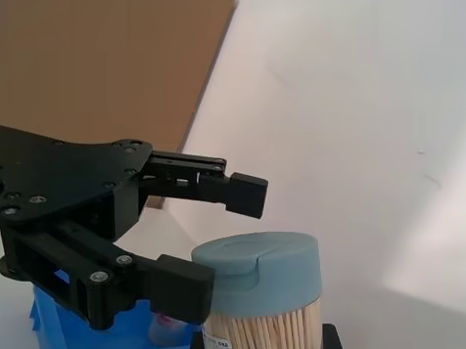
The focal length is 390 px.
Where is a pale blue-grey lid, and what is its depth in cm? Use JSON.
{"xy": [272, 276], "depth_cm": 12.6}
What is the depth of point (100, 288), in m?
0.11
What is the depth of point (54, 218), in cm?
13.1
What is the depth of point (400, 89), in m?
0.52
